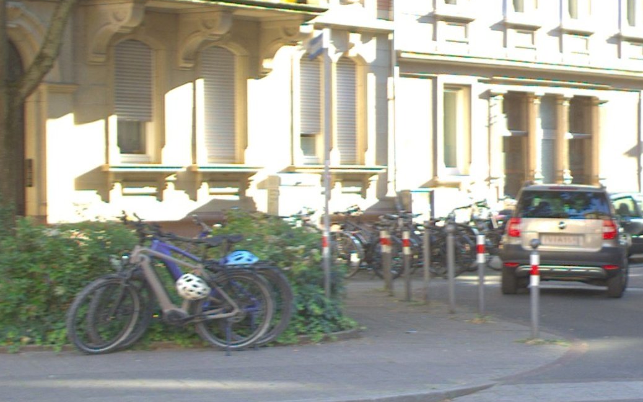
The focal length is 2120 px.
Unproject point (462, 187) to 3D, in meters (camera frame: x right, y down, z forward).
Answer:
(2.82, -0.26, 42.33)

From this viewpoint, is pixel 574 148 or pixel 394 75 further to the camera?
pixel 574 148

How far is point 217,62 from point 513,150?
962cm

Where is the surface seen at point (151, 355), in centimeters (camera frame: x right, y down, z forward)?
(-150, 135, 1883)

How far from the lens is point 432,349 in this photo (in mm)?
19628

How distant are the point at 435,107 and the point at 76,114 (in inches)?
400

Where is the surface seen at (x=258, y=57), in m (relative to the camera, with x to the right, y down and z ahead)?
(-1.12, -2.55, 38.14)

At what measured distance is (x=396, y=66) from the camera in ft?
135

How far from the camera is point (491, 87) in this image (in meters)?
43.9

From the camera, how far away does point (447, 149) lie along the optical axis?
42.6m

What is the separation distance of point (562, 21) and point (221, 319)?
92.4 ft

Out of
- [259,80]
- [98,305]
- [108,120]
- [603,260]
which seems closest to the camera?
[98,305]

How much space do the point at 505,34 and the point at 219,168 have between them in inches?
385

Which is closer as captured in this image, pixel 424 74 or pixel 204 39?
pixel 204 39

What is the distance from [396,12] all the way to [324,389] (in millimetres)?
25179

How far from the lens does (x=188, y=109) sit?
36.5 m

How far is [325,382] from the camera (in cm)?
1694

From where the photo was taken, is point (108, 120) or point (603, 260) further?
point (108, 120)

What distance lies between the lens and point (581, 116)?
46851 millimetres

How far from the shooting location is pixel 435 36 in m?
42.2

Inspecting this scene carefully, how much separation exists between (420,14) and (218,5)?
6.93m

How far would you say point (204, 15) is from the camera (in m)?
36.5

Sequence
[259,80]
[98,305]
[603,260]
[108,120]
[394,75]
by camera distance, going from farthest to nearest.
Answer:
[394,75] > [259,80] > [108,120] > [603,260] > [98,305]
